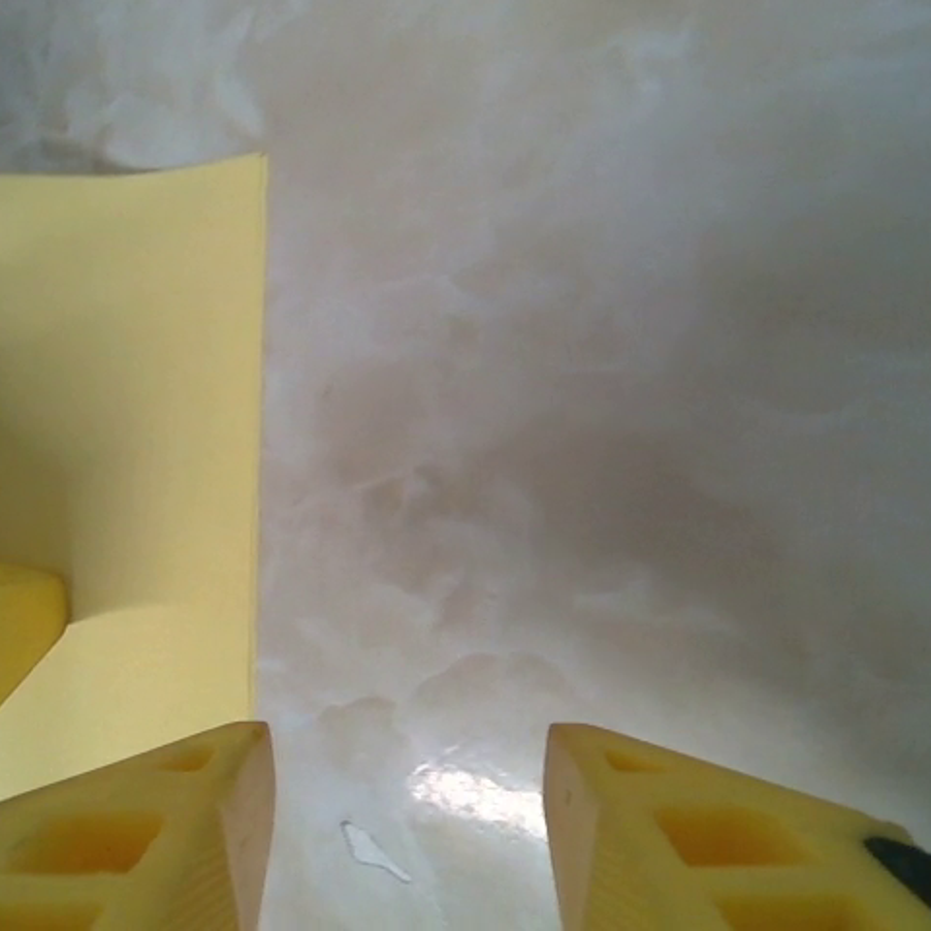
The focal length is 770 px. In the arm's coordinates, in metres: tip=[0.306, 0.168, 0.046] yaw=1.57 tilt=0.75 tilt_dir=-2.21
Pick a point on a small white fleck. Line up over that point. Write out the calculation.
Small white fleck: pixel (363, 846)
Where the gripper would land: (542, 687)
Gap right in the image ≈ -0.037 m
Gap up in the image ≈ -0.038 m
Image right, in the arm's axes = (cos(yaw), sin(yaw)) = (cos(1.57), sin(1.57)) = (0.001, 1.000)
Image up, in the arm's axes = (-sin(yaw), cos(yaw)) = (-1.000, 0.001)
Move = gap right · image right + gap up · image up = -0.037 · (0.001, 1.000) + (-0.038) · (-1.000, 0.001) = (0.038, -0.037) m
New position = tip + move = (0.306, 0.168) + (0.038, -0.037) = (0.344, 0.131) m
Distance to move = √(0.038² + (-0.037)²) = 0.053 m
Lined up already (within 0.02 m)? 0.053 ≥ 0.02, so no
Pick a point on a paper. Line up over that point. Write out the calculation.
Paper: pixel (105, 427)
Where the gripper would land: (542, 687)
Gap right in the image ≈ -0.115 m
Gap up in the image ≈ 0.043 m
Image right, in the arm's axes = (cos(yaw), sin(yaw)) = (cos(1.57), sin(1.57)) = (0.001, 1.000)
Image up, in the arm's axes = (-sin(yaw), cos(yaw)) = (-1.000, 0.001)
Move = gap right · image right + gap up · image up = -0.115 · (0.001, 1.000) + 0.043 · (-1.000, 0.001) = (-0.043, -0.115) m
New position = tip + move = (0.306, 0.168) + (-0.043, -0.115) = (0.263, 0.053) m
Distance to move = √((-0.043)² + (-0.115)²) = 0.123 m
Lined up already (within 0.02 m)? 0.123 ≥ 0.02, so no
